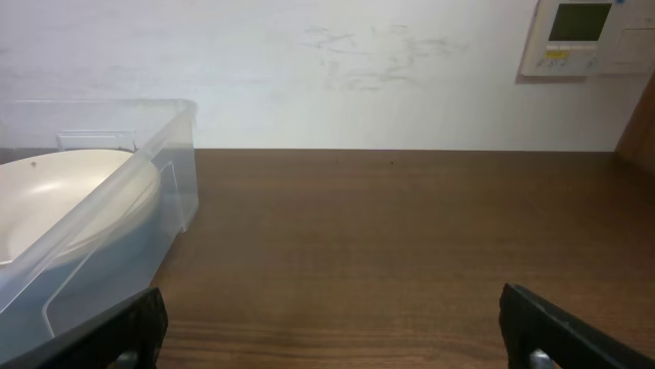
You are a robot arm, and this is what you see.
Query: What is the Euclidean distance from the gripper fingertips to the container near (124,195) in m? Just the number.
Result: 0.225
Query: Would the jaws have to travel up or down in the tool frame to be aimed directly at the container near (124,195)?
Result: down
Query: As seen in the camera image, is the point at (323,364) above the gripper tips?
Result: no
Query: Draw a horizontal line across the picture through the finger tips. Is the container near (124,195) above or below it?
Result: above
